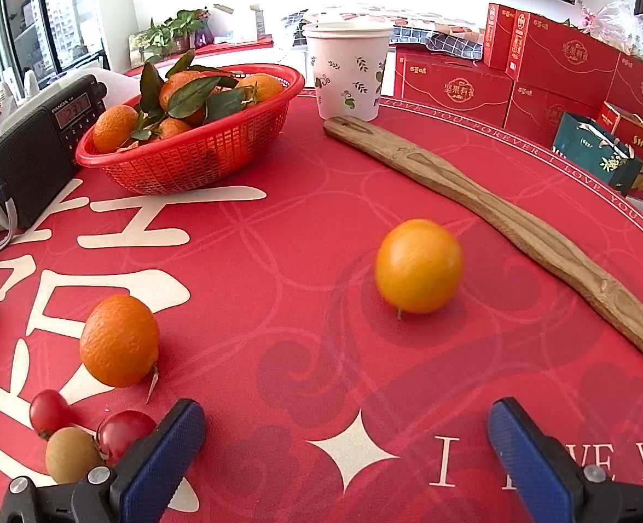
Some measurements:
Operator: Estimate how far from the lens the point at column 70, row 182 is.
Robot: 26.2 centimetres
Operator: I'm trying to tell which is farther from the camera, the point at column 485, row 351 or the point at column 274, row 73.
Robot: the point at column 274, row 73
Operator: depth from camera for the point at column 290, row 408
Robot: 11.1 centimetres
Operator: How far off is the point at column 99, row 225 from whoever took this picture?
Robot: 19.9 centimetres
Operator: Could you work out the distance between the point at column 99, row 225 and the point at column 149, row 105?
Robot: 8.8 centimetres
Operator: Tell me how far into the scene the point at column 529, row 189 sits, measured from the camera.
Robot: 19.9 centimetres
Operator: Tell me the distance from the viewpoint to the point at column 149, row 105.
Robot: 18.1 centimetres
